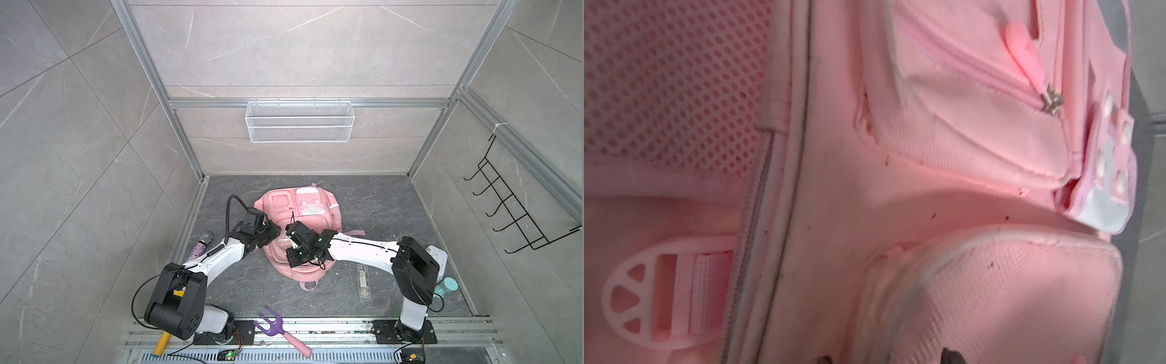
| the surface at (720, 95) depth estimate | 8.9 cm |
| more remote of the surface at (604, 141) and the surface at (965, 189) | The surface at (965, 189) |
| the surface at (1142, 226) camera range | 63.9 cm |
